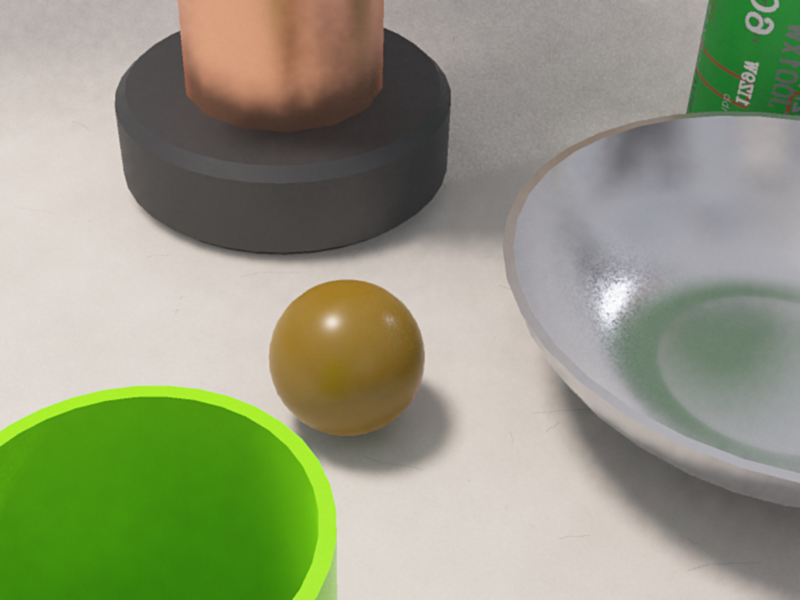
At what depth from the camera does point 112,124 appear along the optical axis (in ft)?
1.539

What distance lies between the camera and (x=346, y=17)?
1.267 ft

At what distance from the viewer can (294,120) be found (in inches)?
15.74

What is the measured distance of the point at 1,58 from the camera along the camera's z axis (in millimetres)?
507

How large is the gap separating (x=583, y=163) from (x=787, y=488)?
0.455 ft

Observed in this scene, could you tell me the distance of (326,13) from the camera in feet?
1.247

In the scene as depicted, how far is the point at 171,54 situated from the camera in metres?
0.441

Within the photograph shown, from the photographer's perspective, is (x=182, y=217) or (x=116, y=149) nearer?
(x=182, y=217)

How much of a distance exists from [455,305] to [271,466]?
0.562 feet

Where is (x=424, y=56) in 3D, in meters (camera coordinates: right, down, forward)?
(0.009, -0.088, 0.445)

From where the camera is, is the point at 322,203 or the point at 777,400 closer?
the point at 777,400

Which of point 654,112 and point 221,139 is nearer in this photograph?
point 221,139

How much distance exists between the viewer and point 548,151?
462 mm

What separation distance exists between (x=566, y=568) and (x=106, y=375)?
0.145 meters

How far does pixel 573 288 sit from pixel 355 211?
0.077 meters

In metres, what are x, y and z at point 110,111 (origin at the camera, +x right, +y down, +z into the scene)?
(-0.112, -0.073, 0.477)

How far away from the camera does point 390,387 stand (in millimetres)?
321
